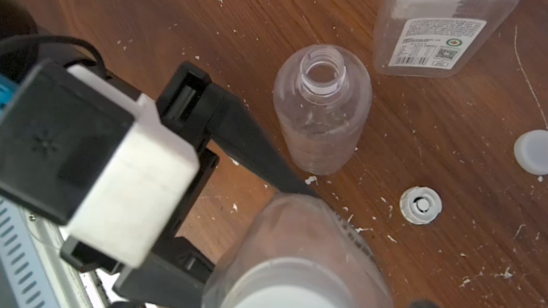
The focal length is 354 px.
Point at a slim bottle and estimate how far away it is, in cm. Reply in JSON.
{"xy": [321, 113], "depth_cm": 24.4}
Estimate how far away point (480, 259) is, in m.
0.334
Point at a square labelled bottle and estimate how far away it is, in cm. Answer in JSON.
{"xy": [445, 2], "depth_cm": 26.7}
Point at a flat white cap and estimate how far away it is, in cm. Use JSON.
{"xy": [538, 151], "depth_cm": 34.7}
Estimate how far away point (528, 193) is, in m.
0.345
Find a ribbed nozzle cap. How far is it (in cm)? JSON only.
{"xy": [420, 204], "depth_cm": 33.7}
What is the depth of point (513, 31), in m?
0.389
